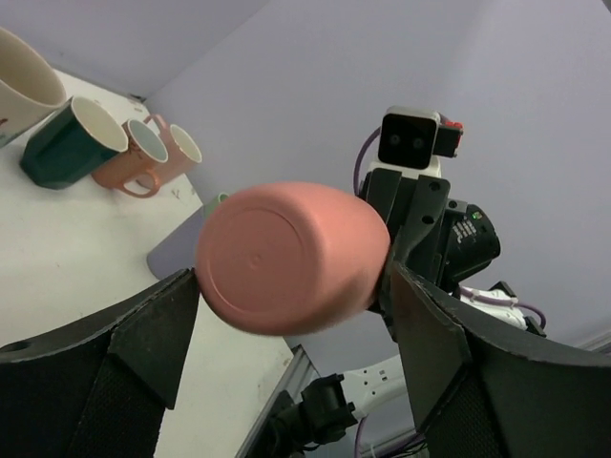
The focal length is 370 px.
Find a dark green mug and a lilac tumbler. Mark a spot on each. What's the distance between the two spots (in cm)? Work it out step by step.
Dark green mug: at (81, 137), depth ~ 44.0 cm
Lilac tumbler: at (173, 255), depth ~ 57.2 cm
Offset in the image plane ~ 16.1 cm
Depth offset = 57.2 - 44.0 = 13.2 cm
Straight-line distance = sqrt(offset in the image plane**2 + depth offset**2) = sqrt(16.1**2 + 13.2**2) = 20.8 cm
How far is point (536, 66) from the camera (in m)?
0.776
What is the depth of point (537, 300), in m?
0.801
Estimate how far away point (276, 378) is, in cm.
74.1
